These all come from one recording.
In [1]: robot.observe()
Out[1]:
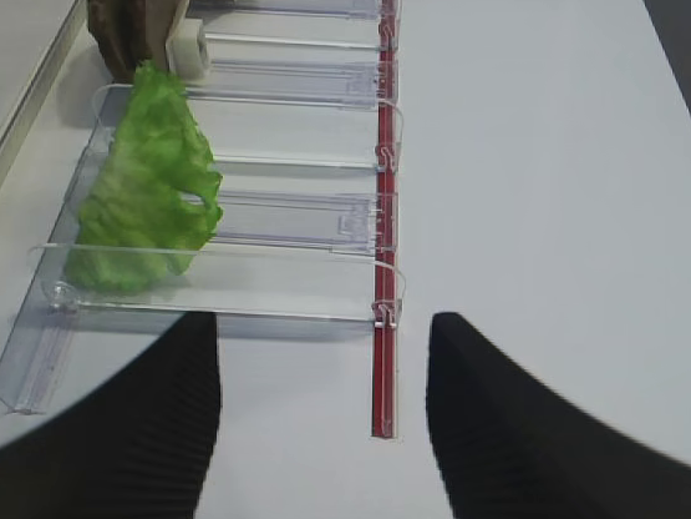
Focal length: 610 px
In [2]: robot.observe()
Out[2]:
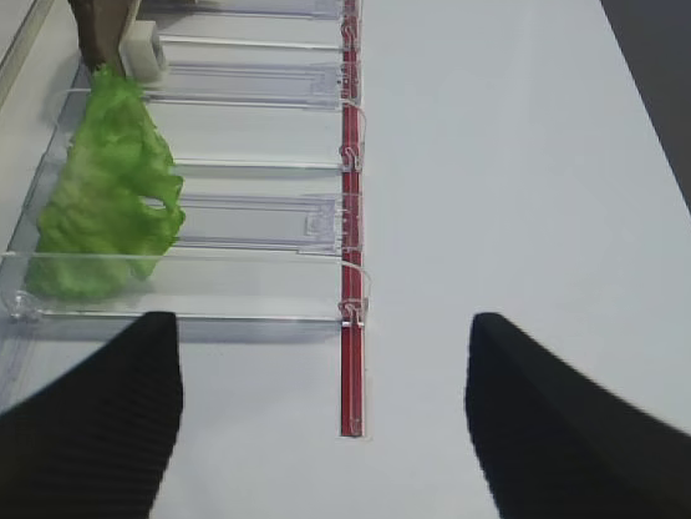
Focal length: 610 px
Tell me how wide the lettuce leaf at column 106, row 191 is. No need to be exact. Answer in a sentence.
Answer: The estimated width of the lettuce leaf at column 106, row 191 is 6 centimetres.
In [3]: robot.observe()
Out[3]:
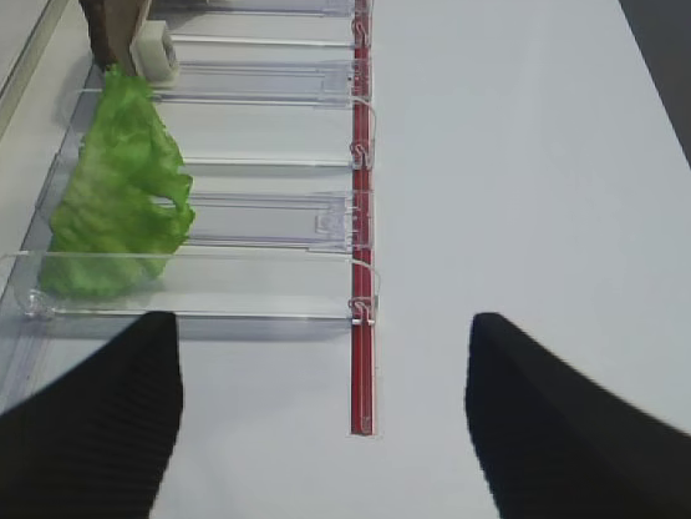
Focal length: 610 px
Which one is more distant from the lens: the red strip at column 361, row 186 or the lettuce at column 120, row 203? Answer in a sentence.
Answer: Looking at the red strip at column 361, row 186 and the lettuce at column 120, row 203, the one further back is the red strip.
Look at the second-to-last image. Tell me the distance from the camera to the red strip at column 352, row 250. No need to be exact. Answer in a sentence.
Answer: The camera is separated from the red strip at column 352, row 250 by 34 centimetres.
